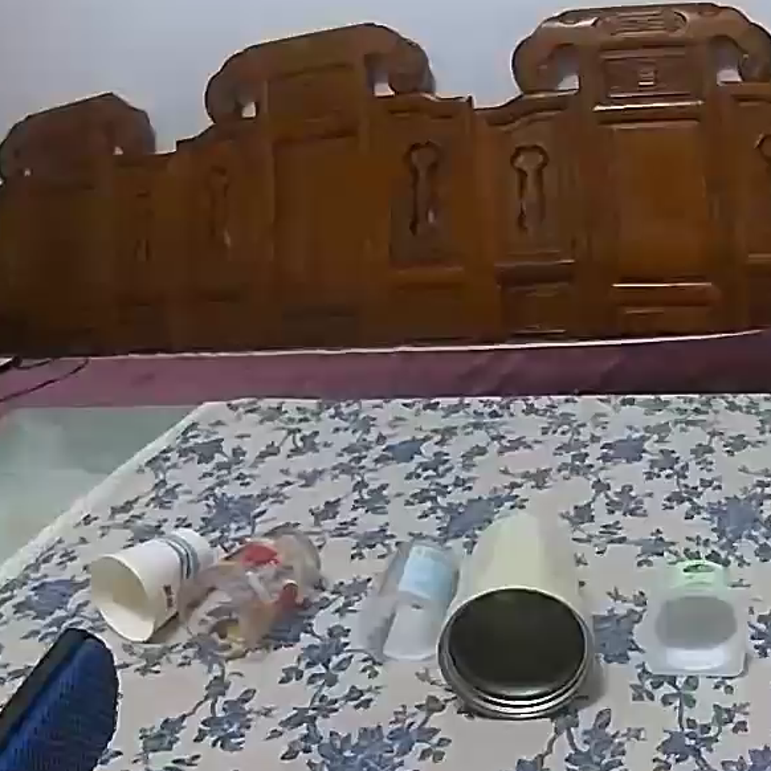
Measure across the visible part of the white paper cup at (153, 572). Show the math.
True span: about 6.0 cm
Opposite edges: (141, 542), (171, 618)
Apparent span = sqrt((171 - 141)^2 + (618 - 542)^2) = 82 px
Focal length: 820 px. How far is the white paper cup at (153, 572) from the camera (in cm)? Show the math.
Distance = focal length * true span / apparent span = 820 * 6.0 / 82 = 60.0 cm
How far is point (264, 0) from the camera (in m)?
1.631
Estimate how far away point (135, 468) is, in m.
0.887
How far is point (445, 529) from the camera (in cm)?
69.5
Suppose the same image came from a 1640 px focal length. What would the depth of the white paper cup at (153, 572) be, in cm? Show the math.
Distance = focal length * true span / apparent span = 1640 * 6.0 / 82 = 120.0 cm
